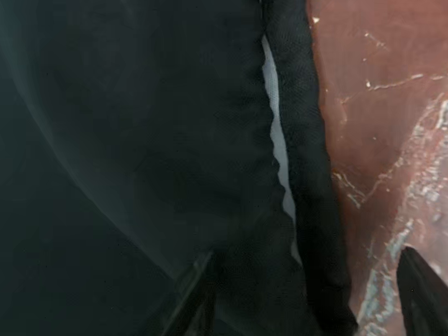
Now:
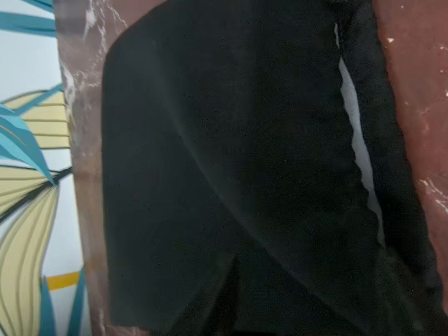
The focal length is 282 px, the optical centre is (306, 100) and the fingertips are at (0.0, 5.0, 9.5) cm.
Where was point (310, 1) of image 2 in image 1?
out of view
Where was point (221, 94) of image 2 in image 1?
[100, 58]
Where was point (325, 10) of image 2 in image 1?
out of view
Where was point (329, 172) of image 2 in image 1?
[239, 164]
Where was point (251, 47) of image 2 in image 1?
[148, 3]
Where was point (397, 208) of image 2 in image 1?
[312, 204]
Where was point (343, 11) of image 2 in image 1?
out of view
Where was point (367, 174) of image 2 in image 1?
[283, 167]
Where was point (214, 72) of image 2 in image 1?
[92, 29]
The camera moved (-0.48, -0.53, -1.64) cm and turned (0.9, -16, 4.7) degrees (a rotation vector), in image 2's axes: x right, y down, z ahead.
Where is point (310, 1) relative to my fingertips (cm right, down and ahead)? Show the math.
In image 1: out of view, so can't triangulate
Estimated depth ~ 12.8 cm
Right of the camera ~ 0.2 cm
Down from the camera ~ -4.2 cm
From the fingertips = (right, down, depth) - fingertips = (0.2, -4.2, 12.8) - (0.0, 5.0, 9.5) = (0.2, -9.2, 3.3) cm
Between the fingers? no
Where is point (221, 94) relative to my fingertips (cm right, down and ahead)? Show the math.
In image 1: (100, 58)
Lens distortion: small
With the camera's turn undone = (100, 58) rotated by (-0.9, 16, -4.7) degrees = (201, 80)
Parallax in x = 201 - 221 = -20 px
Pixels from centre = 201 - 306 = -105 px
Depth = (focal length * move right - pixels from centre * move ahead) / parallax = (282 * (-0.48) - (-105) * (-1.64)) / (-20) = (-135.36 - 172.2) / (-20) = -307.56 / (-20) = 15.4 cm
Right of the camera = (x - centre x) * depth / focal length = (221 - 306) * 15.4 / 282 = -4.6 cm
Down from the camera = (y - centre y) * depth / focal length = (94 - 100) * 15.4 / 282 = -0.3 cm
From the fingertips = (right, down, depth) - fingertips = (-4.6, -0.3, 15.4) - (0.0, 5.0, 9.5) = (-4.6, -5.3, 5.9) cm
Between the fingers? no
